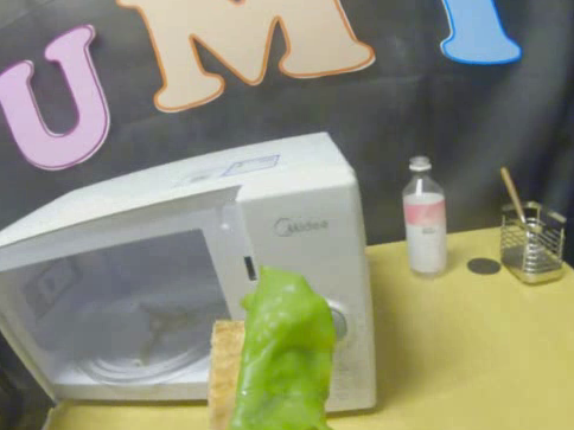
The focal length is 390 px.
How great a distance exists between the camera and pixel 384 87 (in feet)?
1.95

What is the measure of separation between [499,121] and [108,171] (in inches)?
28.50

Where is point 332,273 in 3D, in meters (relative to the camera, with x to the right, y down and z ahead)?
(0.033, 0.047, 0.271)

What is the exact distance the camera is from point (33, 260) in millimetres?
295

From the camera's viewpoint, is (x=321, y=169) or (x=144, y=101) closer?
(x=321, y=169)

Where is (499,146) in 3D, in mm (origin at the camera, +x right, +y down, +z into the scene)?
(386, -163, 617)

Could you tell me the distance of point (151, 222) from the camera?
0.28 m

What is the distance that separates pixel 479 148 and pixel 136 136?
2.002 ft

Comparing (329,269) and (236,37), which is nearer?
(329,269)

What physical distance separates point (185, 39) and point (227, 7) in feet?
0.31

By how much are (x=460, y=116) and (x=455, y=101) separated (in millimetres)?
32

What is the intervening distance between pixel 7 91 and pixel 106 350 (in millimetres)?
652

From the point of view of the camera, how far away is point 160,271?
1.623 ft

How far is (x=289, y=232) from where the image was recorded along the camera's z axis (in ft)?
0.86

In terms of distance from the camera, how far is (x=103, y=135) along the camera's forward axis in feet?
2.11

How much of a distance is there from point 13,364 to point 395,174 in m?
0.66

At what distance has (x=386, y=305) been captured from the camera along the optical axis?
0.52 meters

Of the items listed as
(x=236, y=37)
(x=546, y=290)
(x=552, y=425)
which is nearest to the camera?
(x=552, y=425)

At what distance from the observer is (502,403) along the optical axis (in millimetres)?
296

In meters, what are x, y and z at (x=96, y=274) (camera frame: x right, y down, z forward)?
(-0.251, 0.080, 0.454)

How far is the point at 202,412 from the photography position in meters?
0.35

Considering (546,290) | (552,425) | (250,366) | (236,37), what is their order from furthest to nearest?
(236,37) > (546,290) > (552,425) > (250,366)

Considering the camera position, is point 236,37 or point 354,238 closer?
point 354,238
